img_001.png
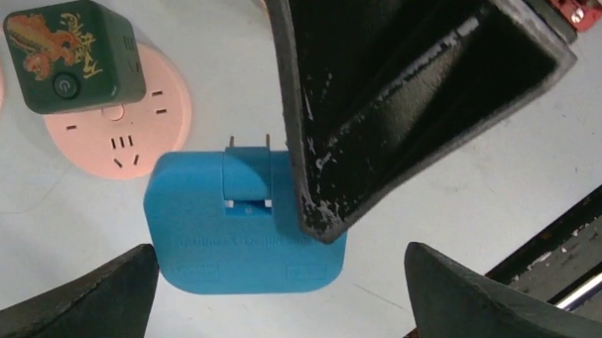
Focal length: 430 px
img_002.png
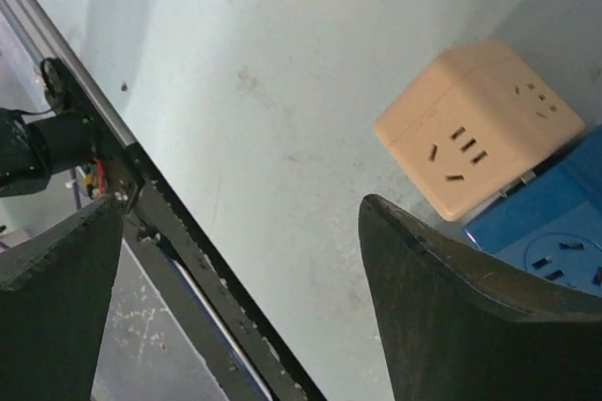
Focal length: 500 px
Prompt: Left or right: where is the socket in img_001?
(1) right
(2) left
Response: 2

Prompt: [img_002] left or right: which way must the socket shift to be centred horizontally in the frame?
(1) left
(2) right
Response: 1

